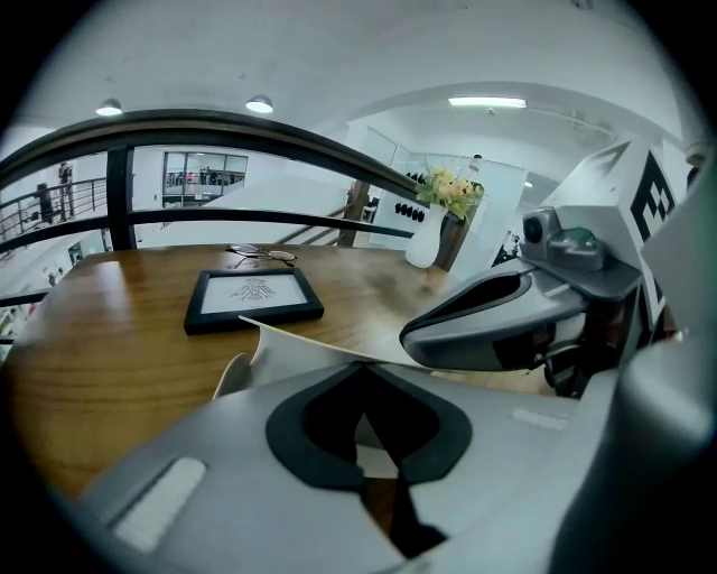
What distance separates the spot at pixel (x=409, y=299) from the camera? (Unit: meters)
0.316 meters
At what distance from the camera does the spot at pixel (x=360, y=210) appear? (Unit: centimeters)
214.2 centimeters
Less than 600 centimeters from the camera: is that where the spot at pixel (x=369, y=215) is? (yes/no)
Yes
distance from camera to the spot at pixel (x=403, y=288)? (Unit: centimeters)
35.3 centimeters
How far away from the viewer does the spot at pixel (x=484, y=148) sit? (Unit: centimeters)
208.4 centimeters
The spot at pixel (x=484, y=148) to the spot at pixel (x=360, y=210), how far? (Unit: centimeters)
258.7 centimeters
